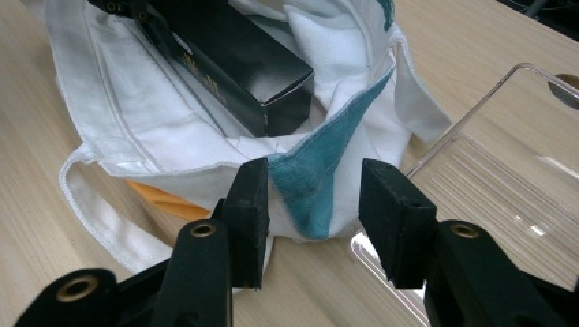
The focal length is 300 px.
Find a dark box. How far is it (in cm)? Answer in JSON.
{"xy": [256, 76], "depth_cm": 19.9}
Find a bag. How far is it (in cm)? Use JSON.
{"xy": [165, 139], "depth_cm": 20.5}
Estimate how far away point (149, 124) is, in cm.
21.8
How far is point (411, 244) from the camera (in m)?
0.074
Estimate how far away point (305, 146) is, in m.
0.115
